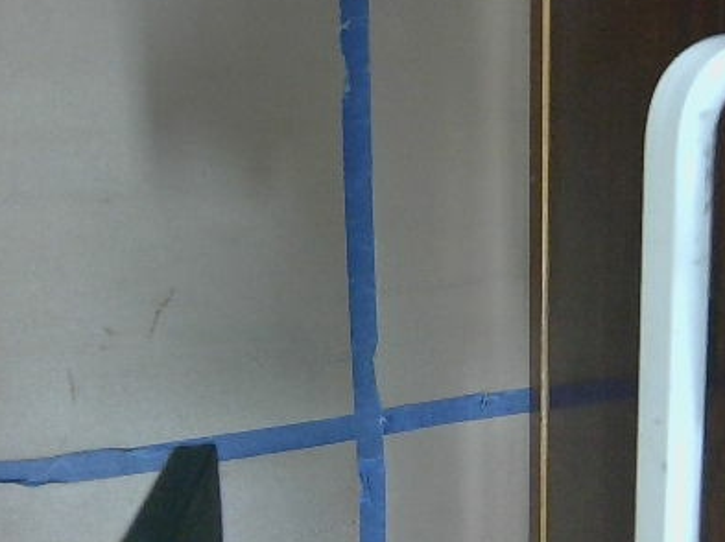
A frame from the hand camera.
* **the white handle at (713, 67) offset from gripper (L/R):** 0.04 m right
